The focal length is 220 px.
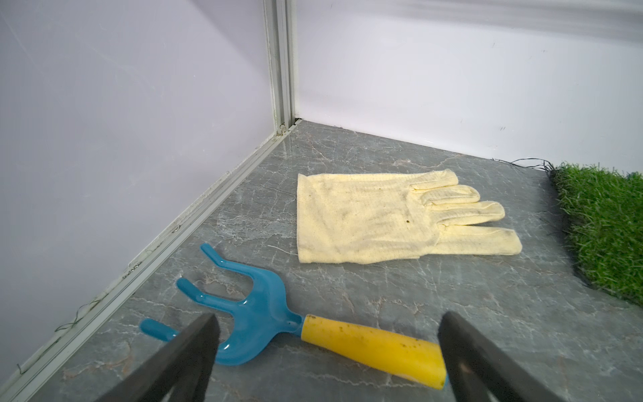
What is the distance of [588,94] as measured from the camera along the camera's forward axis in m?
0.33

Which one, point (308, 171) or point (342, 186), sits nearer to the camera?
point (342, 186)

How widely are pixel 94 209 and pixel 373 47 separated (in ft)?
1.38

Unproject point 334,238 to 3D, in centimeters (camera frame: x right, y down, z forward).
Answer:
(1.3, 4.0, 23.9)

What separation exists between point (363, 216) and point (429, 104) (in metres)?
0.26

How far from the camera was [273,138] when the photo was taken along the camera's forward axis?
1.395 feet

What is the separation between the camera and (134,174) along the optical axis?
0.777 ft

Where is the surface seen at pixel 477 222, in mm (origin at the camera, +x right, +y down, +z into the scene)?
(180, 26, 262)

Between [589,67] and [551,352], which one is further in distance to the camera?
[589,67]

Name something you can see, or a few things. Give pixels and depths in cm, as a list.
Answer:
- small garden fork (257, 313): 17.9 cm
- pale glove (382, 223): 25.8 cm

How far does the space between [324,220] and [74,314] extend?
0.798 feet

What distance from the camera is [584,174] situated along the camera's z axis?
0.30 metres

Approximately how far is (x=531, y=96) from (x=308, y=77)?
1.213ft

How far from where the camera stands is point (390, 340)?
157mm

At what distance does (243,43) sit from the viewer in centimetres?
34.6

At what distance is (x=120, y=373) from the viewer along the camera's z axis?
6.27 inches

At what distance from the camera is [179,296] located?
19.7 cm
